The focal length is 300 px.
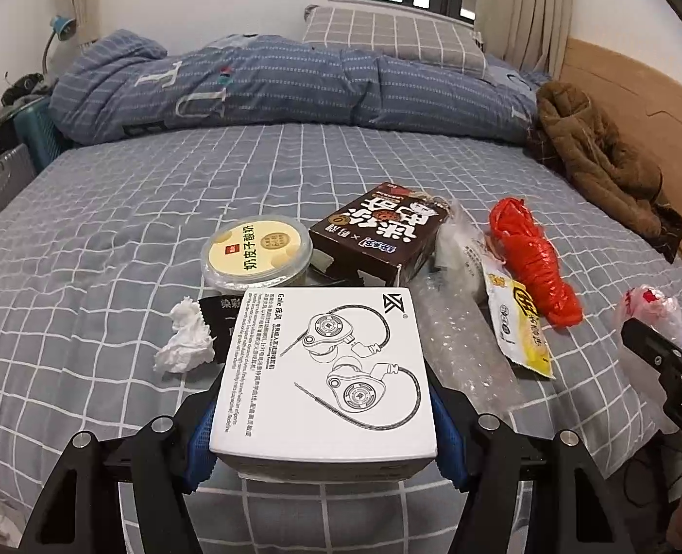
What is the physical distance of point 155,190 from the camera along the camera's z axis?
1.339 feet

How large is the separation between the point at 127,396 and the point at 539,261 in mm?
405

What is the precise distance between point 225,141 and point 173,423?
67.7 centimetres

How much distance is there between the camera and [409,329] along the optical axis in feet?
0.347

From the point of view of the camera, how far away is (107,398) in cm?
16.3

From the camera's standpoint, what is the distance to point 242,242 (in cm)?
22.2

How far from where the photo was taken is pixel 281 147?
569mm

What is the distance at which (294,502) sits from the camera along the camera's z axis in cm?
14.0

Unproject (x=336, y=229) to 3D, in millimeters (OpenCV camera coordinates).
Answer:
(-3, -42, 262)

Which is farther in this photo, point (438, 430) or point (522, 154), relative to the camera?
point (522, 154)

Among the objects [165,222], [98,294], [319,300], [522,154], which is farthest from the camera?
[522,154]

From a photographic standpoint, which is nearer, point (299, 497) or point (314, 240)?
point (299, 497)

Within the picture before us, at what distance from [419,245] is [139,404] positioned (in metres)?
0.260

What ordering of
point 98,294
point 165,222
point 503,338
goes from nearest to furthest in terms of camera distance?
point 503,338 < point 98,294 < point 165,222

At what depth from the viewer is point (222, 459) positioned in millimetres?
77

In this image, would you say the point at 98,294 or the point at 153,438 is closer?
the point at 153,438

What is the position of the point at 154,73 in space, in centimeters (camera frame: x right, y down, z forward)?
(-51.2, -59.1, 57.6)

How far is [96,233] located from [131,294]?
0.168 m

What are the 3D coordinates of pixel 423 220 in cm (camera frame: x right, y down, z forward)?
(8.2, -5.7, 28.6)

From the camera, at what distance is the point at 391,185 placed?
0.346m

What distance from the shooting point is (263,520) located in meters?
0.130

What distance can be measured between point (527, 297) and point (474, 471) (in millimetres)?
262

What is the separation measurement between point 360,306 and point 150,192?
455 millimetres
